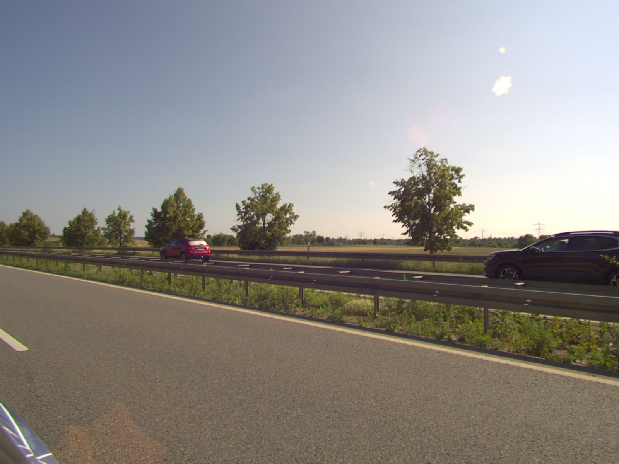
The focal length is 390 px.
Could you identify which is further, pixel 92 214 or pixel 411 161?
pixel 92 214

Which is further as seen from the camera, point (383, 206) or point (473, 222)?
point (383, 206)

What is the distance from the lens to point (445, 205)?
72.5ft

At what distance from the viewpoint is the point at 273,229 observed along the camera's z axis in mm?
31132

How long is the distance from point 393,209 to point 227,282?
14.8m

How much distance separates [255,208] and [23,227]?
2848 inches

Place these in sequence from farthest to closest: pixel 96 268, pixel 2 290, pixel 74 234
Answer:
pixel 74 234 > pixel 96 268 > pixel 2 290

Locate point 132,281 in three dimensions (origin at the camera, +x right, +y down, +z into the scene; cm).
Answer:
(-585, 159, 1298)

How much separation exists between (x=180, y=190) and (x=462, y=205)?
1223 inches

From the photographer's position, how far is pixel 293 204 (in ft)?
108

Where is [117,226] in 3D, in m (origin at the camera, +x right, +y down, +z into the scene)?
(-25.68, -0.75, 52.32)

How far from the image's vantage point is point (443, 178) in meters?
20.5

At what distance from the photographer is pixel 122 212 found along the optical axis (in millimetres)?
52693

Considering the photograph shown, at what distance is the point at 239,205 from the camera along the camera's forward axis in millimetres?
31825

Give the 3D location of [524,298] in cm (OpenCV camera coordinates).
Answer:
(299, 90, 529)

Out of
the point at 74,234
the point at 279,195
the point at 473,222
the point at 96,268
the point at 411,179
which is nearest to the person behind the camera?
the point at 96,268

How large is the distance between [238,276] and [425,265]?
1104cm

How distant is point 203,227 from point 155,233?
5004 millimetres

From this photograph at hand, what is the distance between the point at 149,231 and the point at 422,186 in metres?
30.4

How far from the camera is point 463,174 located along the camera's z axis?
72.0 feet

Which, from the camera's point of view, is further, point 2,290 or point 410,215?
point 410,215

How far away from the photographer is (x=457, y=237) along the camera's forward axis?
71.2 feet

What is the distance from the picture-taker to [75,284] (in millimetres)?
13064
